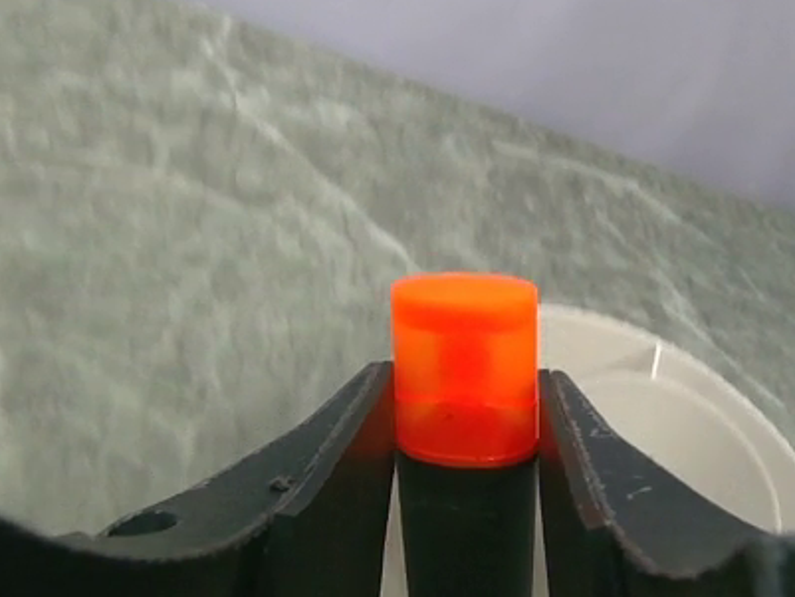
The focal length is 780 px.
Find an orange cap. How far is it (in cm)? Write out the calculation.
Pixel: (464, 328)
Edge pixels: (464, 274), (464, 465)
Apparent size = 465 - 274 = 191 px
Real size: about 3.4 cm
Depth = focal length * real size / apparent size = 780 * 3.4 / 191 = 13.9 cm
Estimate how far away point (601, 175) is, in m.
0.502
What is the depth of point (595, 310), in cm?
40.7
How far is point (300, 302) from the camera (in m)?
0.339
